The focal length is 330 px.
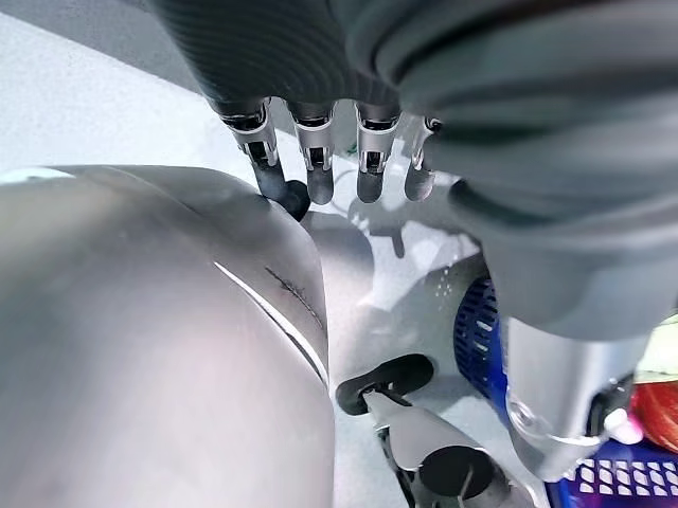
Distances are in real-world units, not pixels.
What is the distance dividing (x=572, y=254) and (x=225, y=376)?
0.09 meters

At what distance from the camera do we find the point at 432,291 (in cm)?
62.5

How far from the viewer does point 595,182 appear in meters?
0.06

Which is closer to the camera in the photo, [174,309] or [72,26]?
[174,309]

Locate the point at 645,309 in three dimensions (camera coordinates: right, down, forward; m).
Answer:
(0.087, 0.010, 0.097)

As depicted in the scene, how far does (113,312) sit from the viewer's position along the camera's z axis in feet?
0.24

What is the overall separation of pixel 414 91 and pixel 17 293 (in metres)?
0.09

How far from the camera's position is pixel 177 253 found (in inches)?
3.82

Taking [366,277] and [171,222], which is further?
[366,277]

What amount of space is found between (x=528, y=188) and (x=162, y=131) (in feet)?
2.08

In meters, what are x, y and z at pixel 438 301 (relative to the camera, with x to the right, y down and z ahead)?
(0.172, 0.052, 0.629)

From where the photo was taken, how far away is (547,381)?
0.468ft

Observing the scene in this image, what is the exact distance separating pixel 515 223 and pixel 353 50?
0.05 metres

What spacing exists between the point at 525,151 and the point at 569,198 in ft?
0.05

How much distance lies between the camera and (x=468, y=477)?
0.30 meters

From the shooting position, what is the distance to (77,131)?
54.7 centimetres

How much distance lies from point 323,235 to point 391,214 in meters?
0.13

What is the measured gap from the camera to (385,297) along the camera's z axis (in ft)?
2.04

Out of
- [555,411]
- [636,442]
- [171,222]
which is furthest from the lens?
[636,442]

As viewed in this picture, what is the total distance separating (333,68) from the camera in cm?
7.7

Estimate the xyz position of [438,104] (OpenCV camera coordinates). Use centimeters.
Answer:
(1.8, -3.4, 6.6)

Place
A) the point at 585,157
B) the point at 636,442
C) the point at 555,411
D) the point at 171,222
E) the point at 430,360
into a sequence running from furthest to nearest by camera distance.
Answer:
the point at 430,360 → the point at 636,442 → the point at 555,411 → the point at 171,222 → the point at 585,157

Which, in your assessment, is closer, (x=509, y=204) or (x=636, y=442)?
(x=509, y=204)
